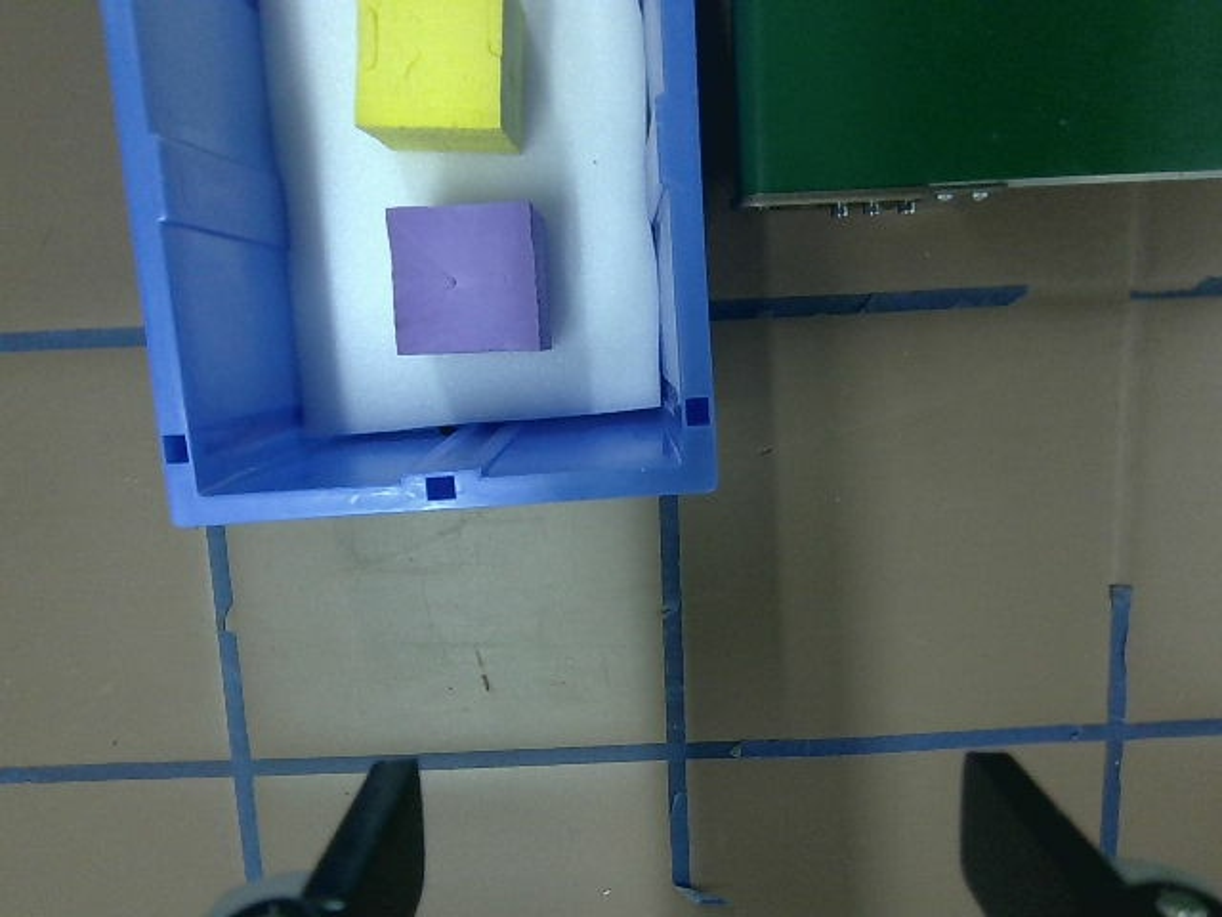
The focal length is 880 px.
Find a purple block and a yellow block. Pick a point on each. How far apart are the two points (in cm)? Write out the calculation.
Purple block: at (468, 268), depth ≈ 37.6 cm
Yellow block: at (440, 81), depth ≈ 36.2 cm
Gap in the image plane ≈ 7.5 cm
Depth gap = 37.6 − 36.2 = 1.4 cm
Total distance = √(gap in the image plane² + depth gap²) = √(7.5² + 1.4²) = 7.6 cm
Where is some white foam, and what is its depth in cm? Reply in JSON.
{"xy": [579, 167], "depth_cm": 42.1}
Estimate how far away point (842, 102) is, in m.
0.381
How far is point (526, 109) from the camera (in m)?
0.415
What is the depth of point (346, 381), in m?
0.443
